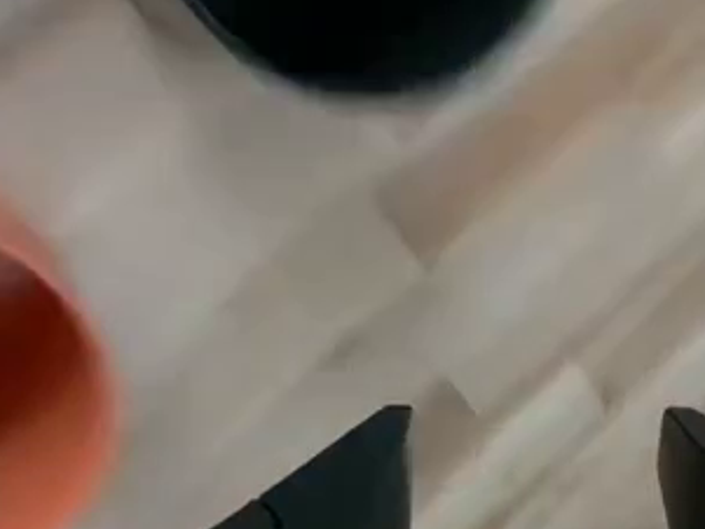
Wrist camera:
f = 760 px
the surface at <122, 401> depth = 0.270m
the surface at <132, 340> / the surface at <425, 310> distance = 0.107m
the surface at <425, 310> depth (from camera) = 0.301m
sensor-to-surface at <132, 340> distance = 0.265m
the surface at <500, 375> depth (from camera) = 0.322m
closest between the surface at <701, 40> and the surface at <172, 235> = The surface at <172, 235>
